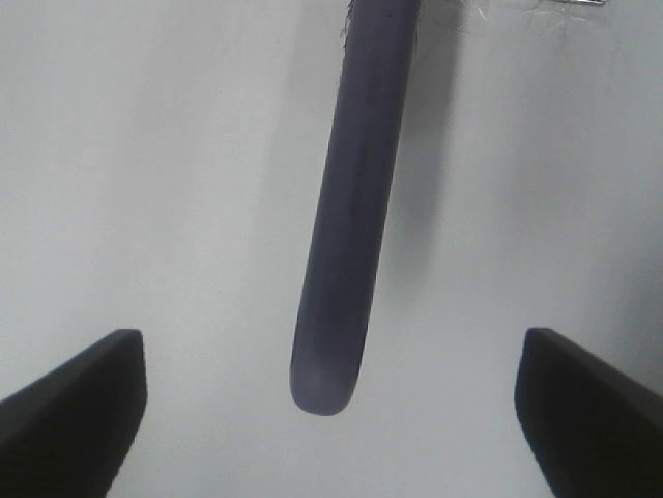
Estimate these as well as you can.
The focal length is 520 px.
Input: how far forward along the gripper's pointing direction is the brush handle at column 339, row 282 relative to the finger tips
(Unit: mm)
Output: around 74 mm
